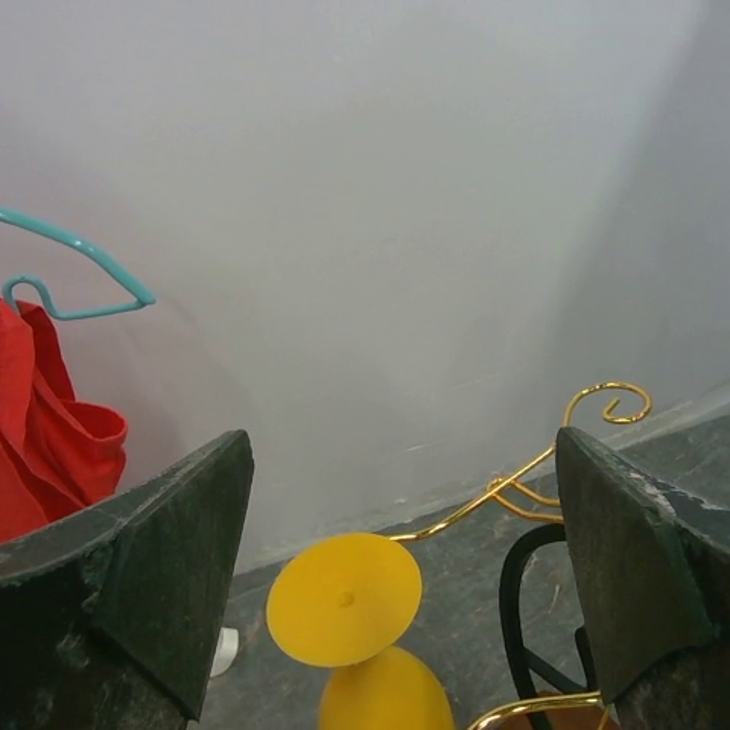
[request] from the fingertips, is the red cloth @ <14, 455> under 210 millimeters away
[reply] No
